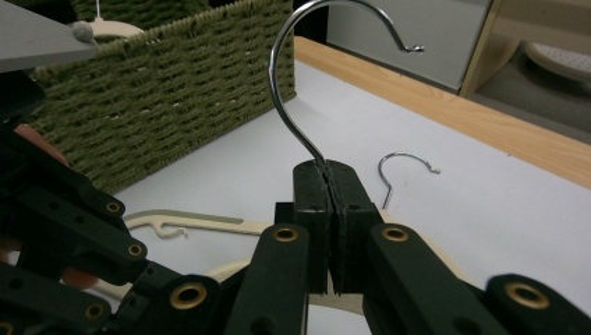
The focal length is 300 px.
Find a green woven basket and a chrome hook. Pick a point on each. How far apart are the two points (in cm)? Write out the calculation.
Green woven basket: at (142, 102), depth ≈ 24.8 cm
Chrome hook: at (431, 169), depth ≈ 27.0 cm
Difference across the image ≈ 25.3 cm
Depth difference = 27.0 - 24.8 = 2.2 cm
Straight-line distance = sqrt(difference across the image^2 + depth difference^2) = sqrt(25.3^2 + 2.2^2) = 25.4 cm
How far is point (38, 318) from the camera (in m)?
0.095
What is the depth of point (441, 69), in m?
1.324
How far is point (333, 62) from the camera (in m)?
0.468
